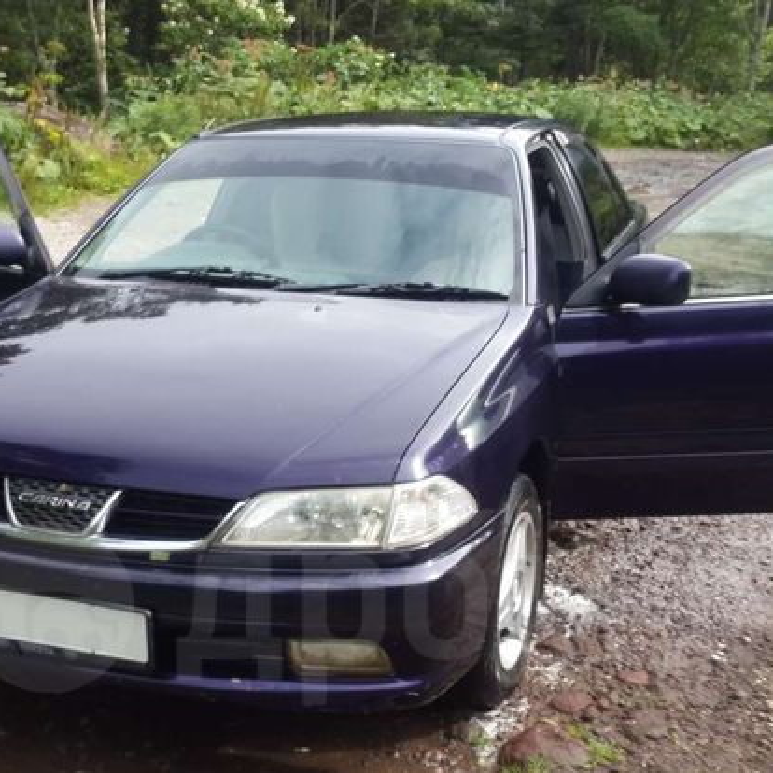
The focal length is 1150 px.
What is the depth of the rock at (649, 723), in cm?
295.3
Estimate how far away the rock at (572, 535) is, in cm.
419.1
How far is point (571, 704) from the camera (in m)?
3.055
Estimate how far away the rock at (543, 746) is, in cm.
281.1
